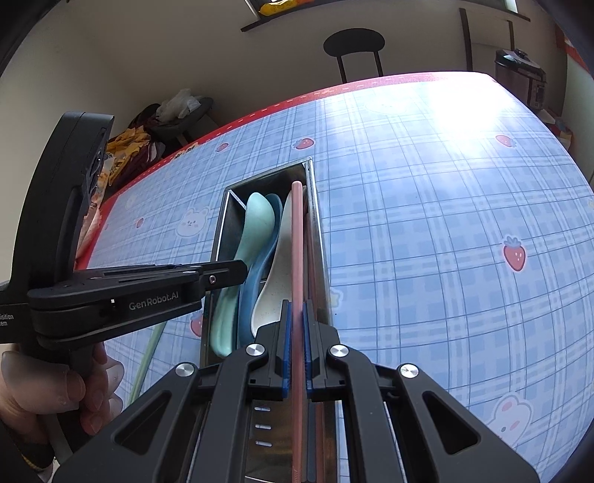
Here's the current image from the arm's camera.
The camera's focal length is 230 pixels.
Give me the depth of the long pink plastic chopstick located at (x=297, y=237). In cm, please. 14
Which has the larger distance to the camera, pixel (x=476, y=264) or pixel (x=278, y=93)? pixel (x=278, y=93)
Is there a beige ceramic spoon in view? Yes
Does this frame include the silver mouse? No
